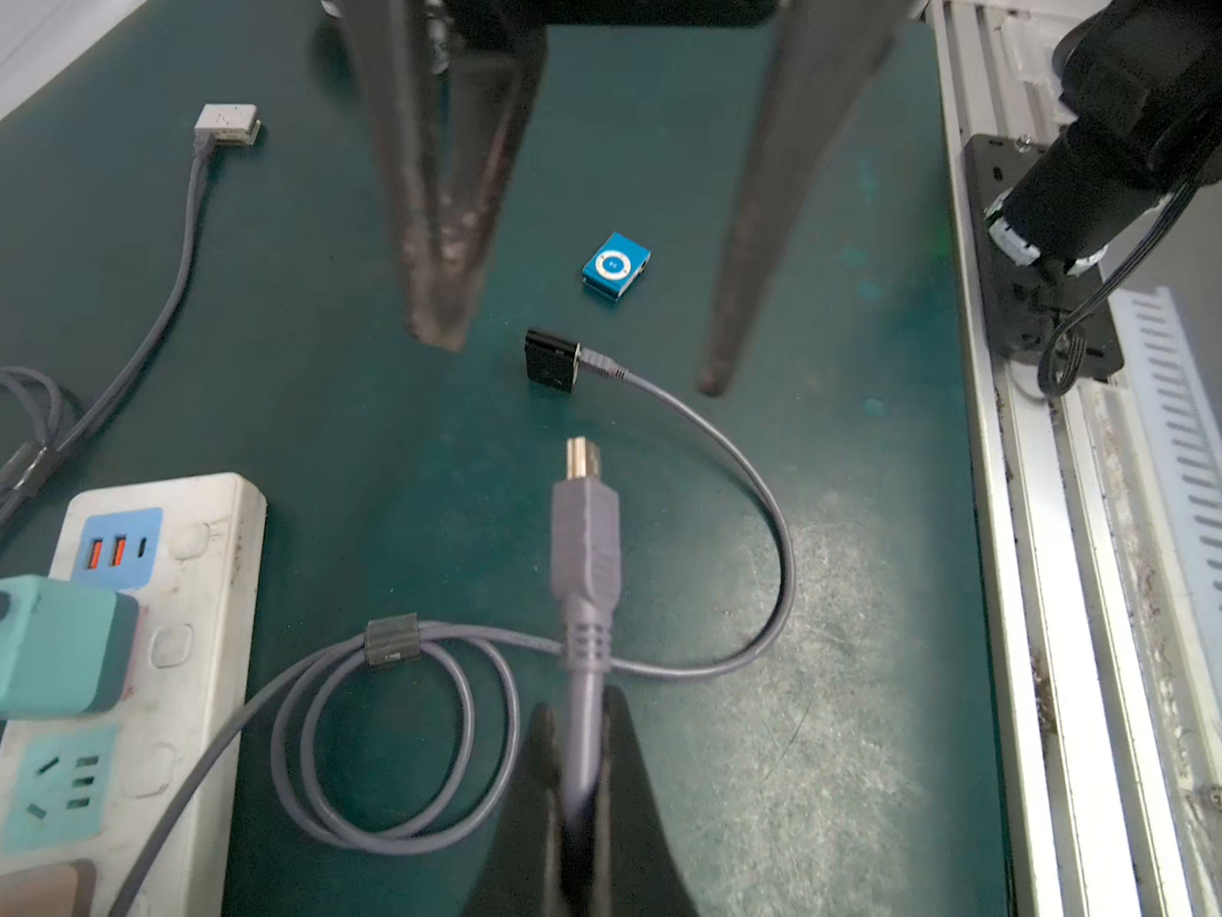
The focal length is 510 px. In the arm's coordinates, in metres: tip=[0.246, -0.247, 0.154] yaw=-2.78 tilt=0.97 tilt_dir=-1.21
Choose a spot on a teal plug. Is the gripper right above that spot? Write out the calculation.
Teal plug: at (37, 663)
Where the gripper would land: (556, 733)
Gap right in the image ≈ -0.172 m
Gap up in the image ≈ 0.021 m
Image right, in the arm's axes = (cos(yaw), sin(yaw)) = (cos(-2.78), sin(-2.78)) = (-0.935, -0.354)
Image up, in the arm's axes = (-sin(yaw), cos(yaw)) = (0.354, -0.935)
Move = gap right · image right + gap up · image up = -0.172 · (-0.935, -0.354) + 0.021 · (0.354, -0.935) = (0.168, 0.041) m
Goal = tip + move = (0.246, -0.247) + (0.168, 0.041) = (0.414, -0.206) m
Length of the move = √(0.168² + 0.041²) = 0.173 m
Lined up (within 0.02 m)? 0.173 ≥ 0.02, so no
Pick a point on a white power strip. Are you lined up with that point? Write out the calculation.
White power strip: at (169, 539)
Where the gripper would land: (556, 733)
Gap right in the image ≈ -0.171 m
Gap up in the image ≈ 0.074 m
Image right, in the arm's axes = (cos(yaw), sin(yaw)) = (cos(-2.78), sin(-2.78)) = (-0.935, -0.354)
Image up, in the arm's axes = (-sin(yaw), cos(yaw)) = (0.354, -0.935)
Move = gap right · image right + gap up · image up = -0.171 · (-0.935, -0.354) + 0.074 · (0.354, -0.935) = (0.186, -0.009) m
Goal = tip + move = (0.246, -0.247) + (0.186, -0.009) = (0.432, -0.256) m
Length of the move = √(0.186² + (-0.009)²) = 0.186 m
Lined up (within 0.02 m)? 0.186 ≥ 0.02, so no
